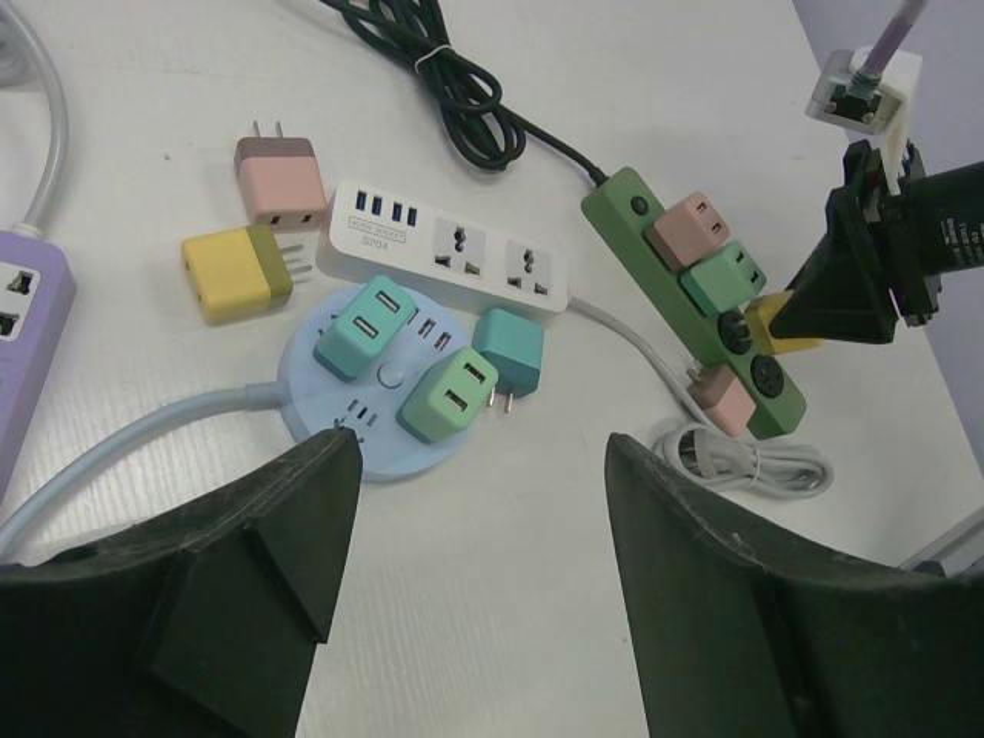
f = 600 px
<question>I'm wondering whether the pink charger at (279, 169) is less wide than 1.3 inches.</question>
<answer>no</answer>
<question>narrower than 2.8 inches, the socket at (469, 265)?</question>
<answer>yes</answer>
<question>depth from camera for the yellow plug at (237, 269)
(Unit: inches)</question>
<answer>about 11.9 inches</answer>
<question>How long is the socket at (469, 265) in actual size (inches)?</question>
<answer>about 6.1 inches</answer>
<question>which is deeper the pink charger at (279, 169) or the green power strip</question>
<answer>the green power strip</answer>
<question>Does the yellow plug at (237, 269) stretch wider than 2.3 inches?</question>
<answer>no</answer>
